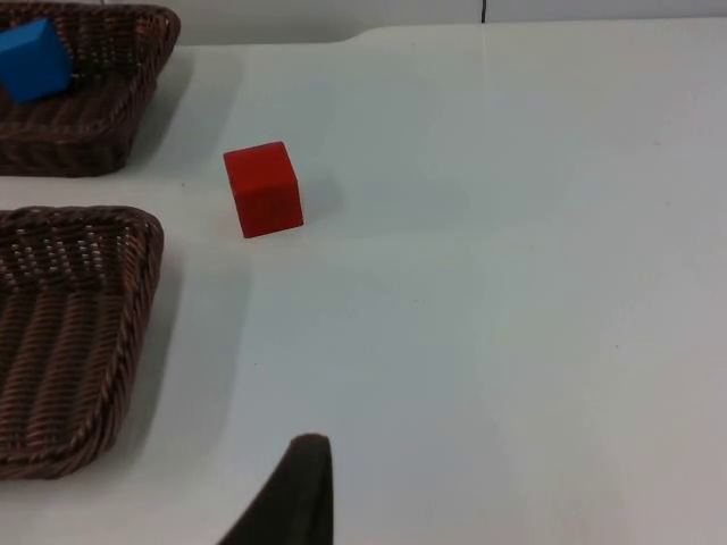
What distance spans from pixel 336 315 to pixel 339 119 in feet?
0.75

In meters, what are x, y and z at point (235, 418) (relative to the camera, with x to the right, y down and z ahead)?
(-0.080, 0.081, 0.443)

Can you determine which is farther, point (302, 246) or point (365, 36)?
point (365, 36)

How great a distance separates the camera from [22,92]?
0.64 meters

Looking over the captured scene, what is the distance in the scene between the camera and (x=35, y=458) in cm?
36.3

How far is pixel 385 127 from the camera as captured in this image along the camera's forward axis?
629 mm

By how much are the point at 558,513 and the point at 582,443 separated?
4.9 cm

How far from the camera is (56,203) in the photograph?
0.58 meters

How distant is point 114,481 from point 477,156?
38.4 cm

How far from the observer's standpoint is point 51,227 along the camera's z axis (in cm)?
47.8

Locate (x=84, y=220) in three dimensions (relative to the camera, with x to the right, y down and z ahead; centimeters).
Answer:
(-18.9, -4.9, 47.5)

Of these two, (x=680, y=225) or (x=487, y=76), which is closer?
(x=680, y=225)

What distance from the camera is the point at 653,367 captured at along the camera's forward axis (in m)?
0.45

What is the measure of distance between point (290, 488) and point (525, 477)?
34.2cm

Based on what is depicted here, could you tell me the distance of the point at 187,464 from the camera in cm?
42.4

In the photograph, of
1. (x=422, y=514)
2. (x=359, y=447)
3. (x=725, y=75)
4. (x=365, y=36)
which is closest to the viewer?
(x=422, y=514)

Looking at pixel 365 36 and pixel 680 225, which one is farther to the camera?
pixel 365 36

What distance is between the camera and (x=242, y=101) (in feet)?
2.18

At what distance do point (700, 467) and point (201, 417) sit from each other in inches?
11.91

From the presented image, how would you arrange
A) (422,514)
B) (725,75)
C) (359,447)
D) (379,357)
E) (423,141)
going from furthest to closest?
(725,75), (423,141), (379,357), (359,447), (422,514)

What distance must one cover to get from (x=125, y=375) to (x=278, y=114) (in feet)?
1.11

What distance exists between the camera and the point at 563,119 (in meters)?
0.62

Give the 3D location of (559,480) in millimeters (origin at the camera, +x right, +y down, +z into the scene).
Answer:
(115, 110, 406)
